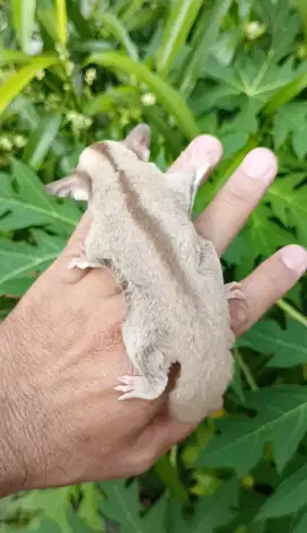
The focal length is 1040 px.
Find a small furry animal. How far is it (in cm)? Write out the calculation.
Location: (157, 271)
Edge pixels: (110, 140), (204, 416)
Size in the image = √((204 - 110)² + (416 - 140)²) = 292 px
Actual size ≈ 13.0 cm
Depth = focal length × actual size / size in the image = 1040 × 13.0 / 292 = 46.3 cm
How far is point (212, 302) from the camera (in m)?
0.457
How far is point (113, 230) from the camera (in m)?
0.472
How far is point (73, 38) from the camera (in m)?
0.678
